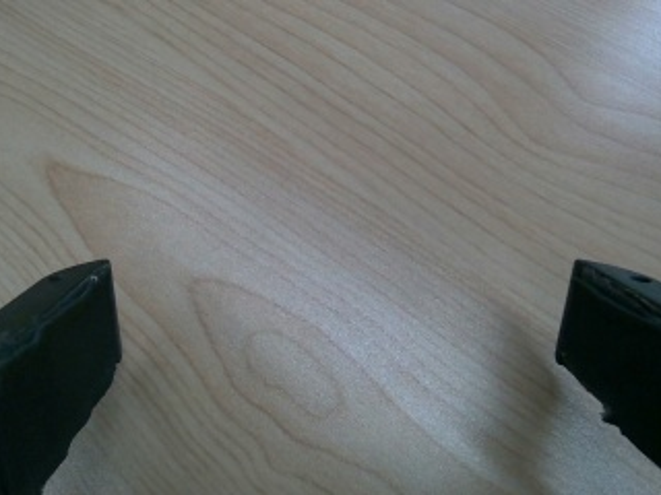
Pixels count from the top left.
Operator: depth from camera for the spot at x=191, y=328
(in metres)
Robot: 0.103 m.
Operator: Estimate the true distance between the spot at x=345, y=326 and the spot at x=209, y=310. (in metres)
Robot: 0.033 m.
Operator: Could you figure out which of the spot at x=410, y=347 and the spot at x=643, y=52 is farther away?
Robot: The spot at x=643, y=52.
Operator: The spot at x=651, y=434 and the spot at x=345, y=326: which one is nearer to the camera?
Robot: The spot at x=651, y=434.
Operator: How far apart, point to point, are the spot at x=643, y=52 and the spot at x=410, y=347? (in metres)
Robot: 0.130 m.
